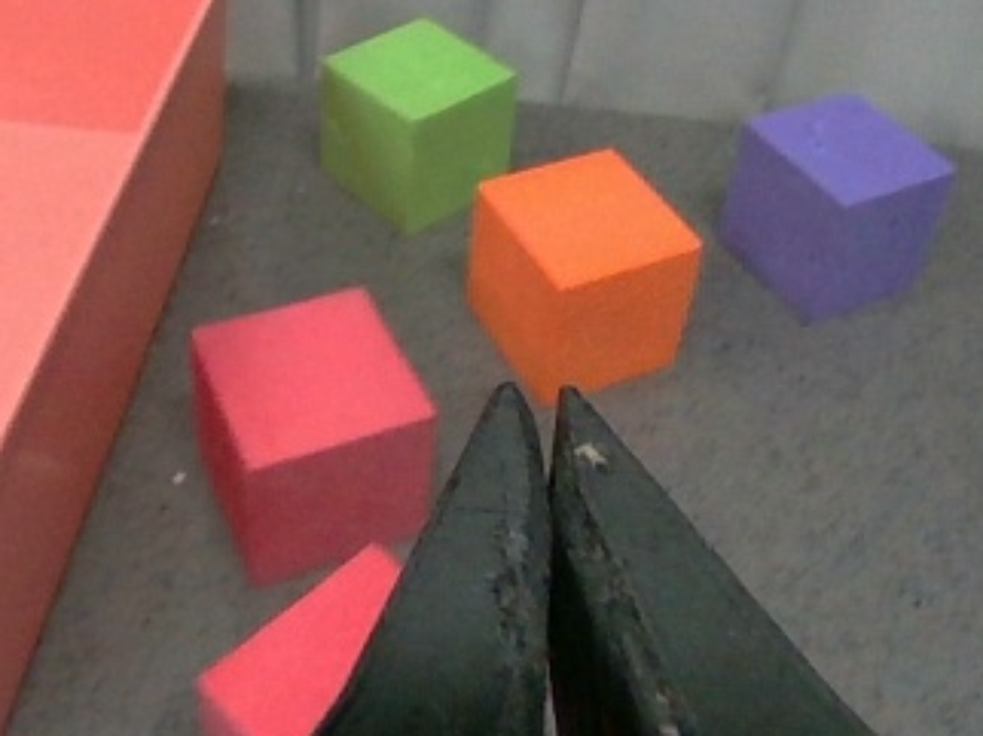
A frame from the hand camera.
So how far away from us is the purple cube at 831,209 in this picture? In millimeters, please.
Around 460 millimeters
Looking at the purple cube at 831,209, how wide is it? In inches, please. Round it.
Around 4 inches
